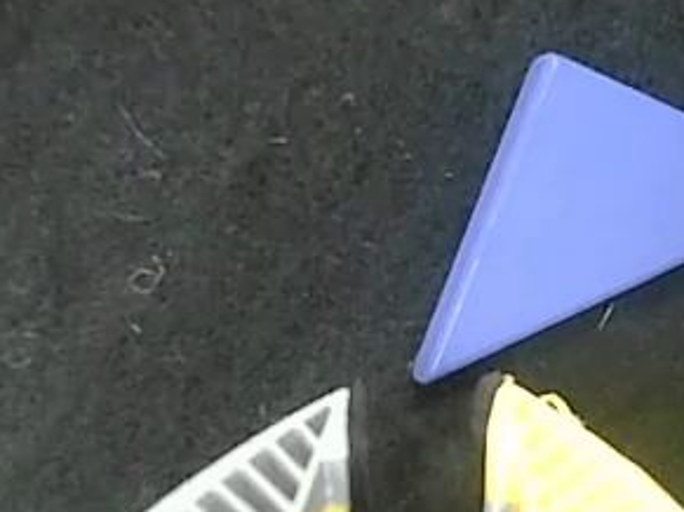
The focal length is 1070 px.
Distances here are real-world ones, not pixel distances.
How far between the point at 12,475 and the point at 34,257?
2.9 centimetres

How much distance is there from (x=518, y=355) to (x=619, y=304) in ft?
0.056

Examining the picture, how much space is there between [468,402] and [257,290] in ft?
0.111

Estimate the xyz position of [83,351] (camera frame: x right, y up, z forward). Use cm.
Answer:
(-3.4, -1.3, 14.5)

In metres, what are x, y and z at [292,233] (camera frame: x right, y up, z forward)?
(-0.007, 0.003, 0.148)

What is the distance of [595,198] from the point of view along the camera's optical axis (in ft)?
0.476

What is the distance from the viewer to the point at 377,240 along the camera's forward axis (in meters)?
0.149

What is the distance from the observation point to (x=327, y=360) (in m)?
0.149

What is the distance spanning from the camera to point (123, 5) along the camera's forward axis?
14.6cm

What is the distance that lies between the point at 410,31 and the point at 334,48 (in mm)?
11

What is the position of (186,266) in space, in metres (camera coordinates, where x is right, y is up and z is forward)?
(-0.021, -0.001, 0.146)

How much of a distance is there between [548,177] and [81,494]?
0.076 meters

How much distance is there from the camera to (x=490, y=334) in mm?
144

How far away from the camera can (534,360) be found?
0.498 feet

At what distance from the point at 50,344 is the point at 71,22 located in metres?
0.043

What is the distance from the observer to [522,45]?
0.152 meters

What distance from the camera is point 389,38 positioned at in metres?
0.150

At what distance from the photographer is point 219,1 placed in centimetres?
14.7
